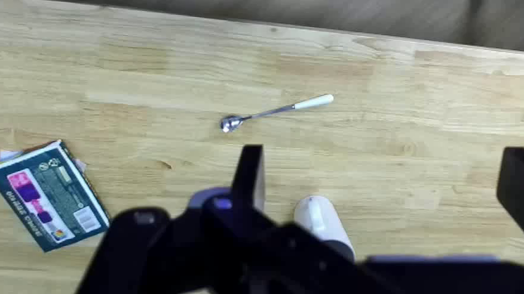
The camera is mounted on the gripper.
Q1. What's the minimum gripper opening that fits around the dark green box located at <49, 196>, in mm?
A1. 120 millimeters

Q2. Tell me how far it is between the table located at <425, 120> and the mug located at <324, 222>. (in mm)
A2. 232 millimeters

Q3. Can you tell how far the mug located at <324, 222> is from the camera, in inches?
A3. 25.4 inches

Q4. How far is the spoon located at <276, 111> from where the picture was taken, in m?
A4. 0.673 meters

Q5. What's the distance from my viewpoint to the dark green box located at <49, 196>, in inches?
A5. 25.6 inches

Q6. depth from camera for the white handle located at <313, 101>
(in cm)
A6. 67.0 centimeters

